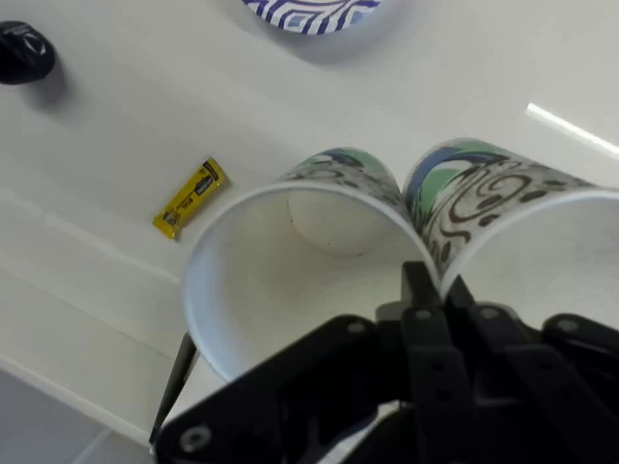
range to the surface at (x=185, y=94) - 46.2 cm
distance camera to the surface at (x=335, y=63) - 40.6 cm
distance from camera to the surface at (x=366, y=116) - 41.6 cm
far object the surface at (x=194, y=63) vs the surface at (x=455, y=245) - the surface at (x=194, y=63)
depth to the surface at (x=0, y=189) - 58.6 cm
the surface at (x=335, y=63) to the surface at (x=0, y=189) straight line - 43.0 cm
